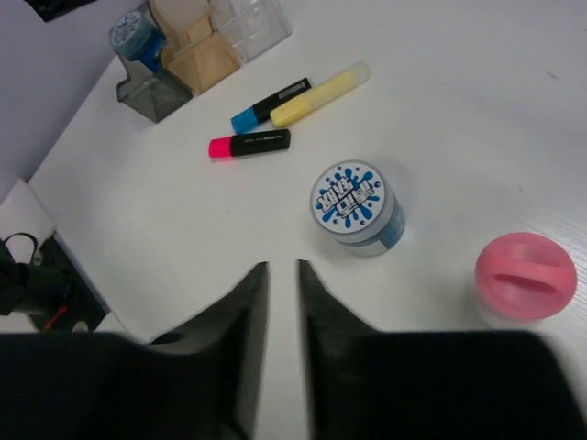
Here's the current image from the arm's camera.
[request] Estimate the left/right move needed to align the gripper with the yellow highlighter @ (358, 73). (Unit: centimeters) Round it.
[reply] 7 cm to the right
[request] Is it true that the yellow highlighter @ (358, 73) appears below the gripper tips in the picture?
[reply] no
